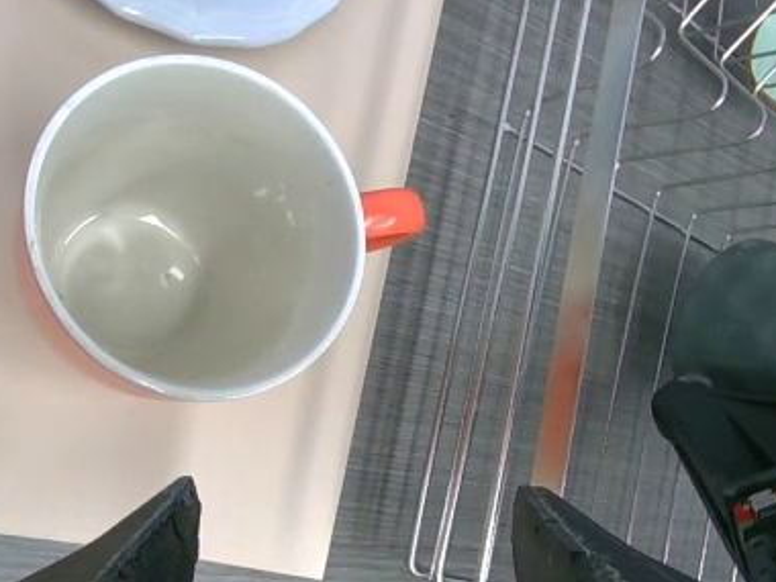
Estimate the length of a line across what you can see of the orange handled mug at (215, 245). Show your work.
True span ≈ 8.0 cm
Opposite edges: (54, 116), (333, 339)
Span in pixels = sqrt((333 - 54)^2 + (339 - 116)^2) = 357 px
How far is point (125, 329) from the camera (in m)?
0.276
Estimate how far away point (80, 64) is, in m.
0.268
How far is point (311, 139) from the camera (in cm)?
20.6
